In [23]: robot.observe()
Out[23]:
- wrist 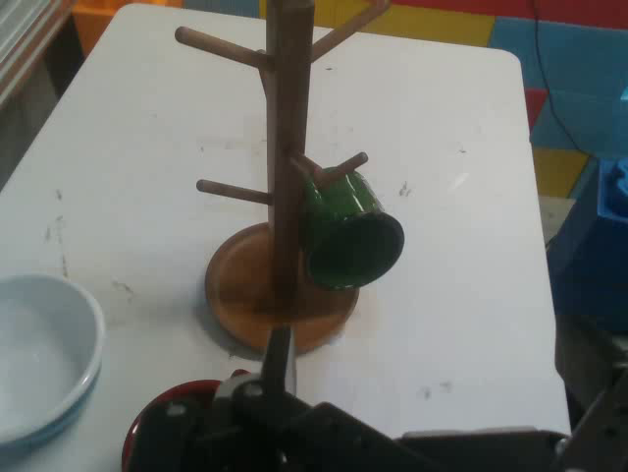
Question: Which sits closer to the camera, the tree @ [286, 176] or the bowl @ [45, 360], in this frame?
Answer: The tree

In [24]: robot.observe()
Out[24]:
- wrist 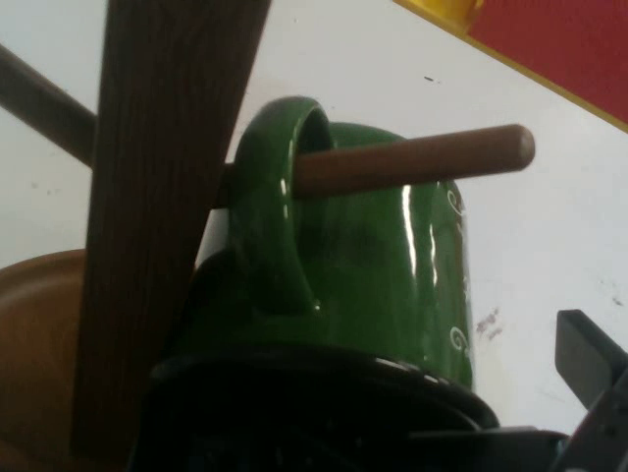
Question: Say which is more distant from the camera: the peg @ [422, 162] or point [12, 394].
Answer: Point [12, 394]

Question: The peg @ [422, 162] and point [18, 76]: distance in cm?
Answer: 7.8 cm

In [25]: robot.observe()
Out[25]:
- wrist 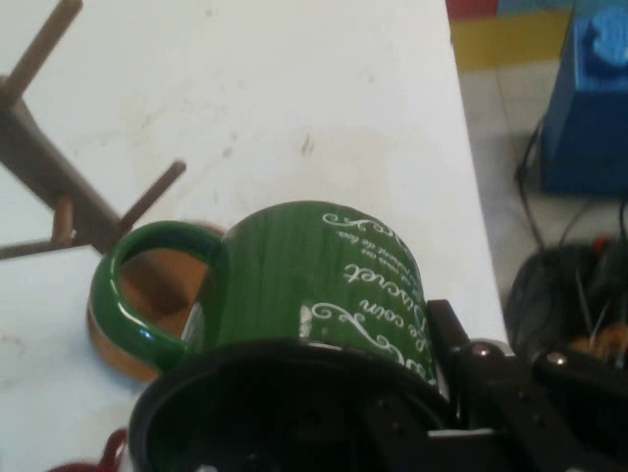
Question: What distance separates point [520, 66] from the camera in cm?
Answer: 133.3 cm

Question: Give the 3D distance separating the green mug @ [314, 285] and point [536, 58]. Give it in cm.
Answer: 130.6 cm

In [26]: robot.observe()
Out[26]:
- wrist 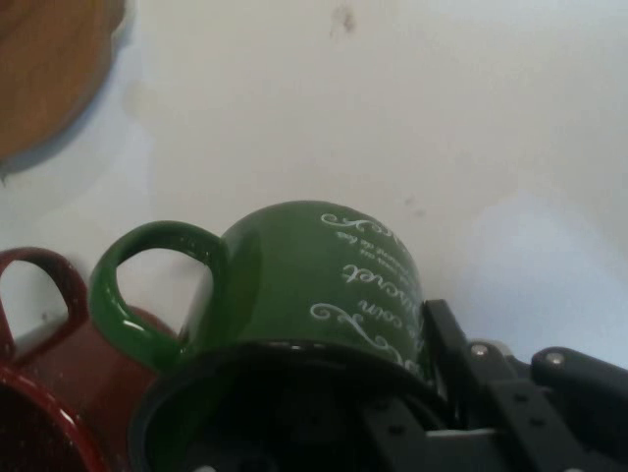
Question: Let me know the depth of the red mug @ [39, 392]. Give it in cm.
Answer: 20.6 cm

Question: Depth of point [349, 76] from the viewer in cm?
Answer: 24.2 cm

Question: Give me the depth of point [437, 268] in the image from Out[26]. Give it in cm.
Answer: 24.8 cm

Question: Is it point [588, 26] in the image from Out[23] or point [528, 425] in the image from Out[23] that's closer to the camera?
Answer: Point [528, 425] in the image from Out[23]

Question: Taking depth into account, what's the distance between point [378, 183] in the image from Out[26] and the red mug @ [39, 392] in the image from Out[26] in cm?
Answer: 14.8 cm

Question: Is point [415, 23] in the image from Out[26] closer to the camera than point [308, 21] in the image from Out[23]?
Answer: Yes

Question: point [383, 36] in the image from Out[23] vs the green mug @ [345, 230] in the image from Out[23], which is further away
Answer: Point [383, 36] in the image from Out[23]

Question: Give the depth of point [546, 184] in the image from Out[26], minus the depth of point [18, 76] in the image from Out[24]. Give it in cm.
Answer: 12.3 cm

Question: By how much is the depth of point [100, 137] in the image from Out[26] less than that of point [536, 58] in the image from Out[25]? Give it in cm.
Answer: 102.3 cm

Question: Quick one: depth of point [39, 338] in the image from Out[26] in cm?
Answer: 25.3 cm

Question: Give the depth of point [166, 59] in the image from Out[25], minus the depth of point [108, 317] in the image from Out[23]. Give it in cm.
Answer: 10.1 cm

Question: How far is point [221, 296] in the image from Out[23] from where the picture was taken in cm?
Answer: 56.1 cm

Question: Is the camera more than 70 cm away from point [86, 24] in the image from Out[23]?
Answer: Yes

